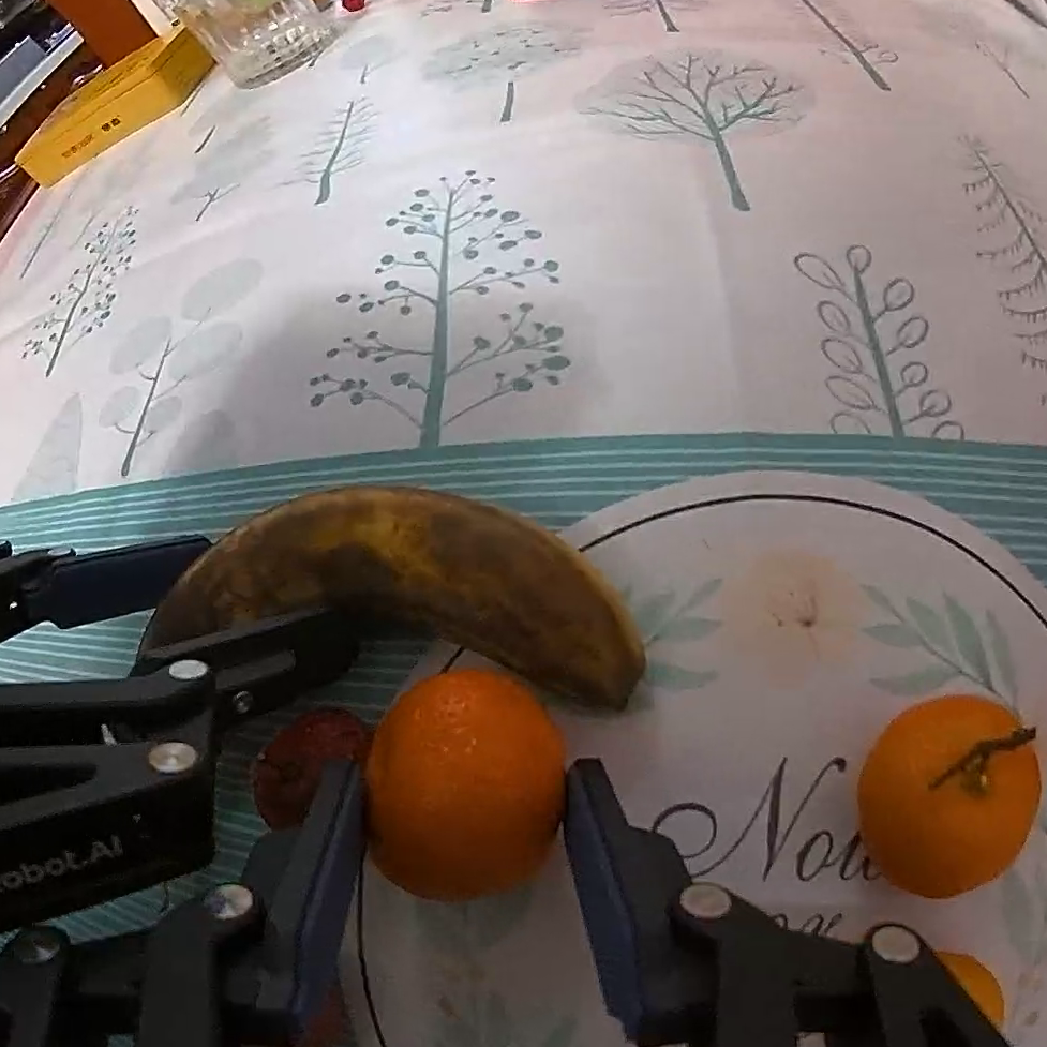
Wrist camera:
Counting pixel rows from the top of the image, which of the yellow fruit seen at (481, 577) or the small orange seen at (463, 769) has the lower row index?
The yellow fruit.

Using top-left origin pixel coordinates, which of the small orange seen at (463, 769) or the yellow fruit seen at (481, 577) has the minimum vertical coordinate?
The yellow fruit.

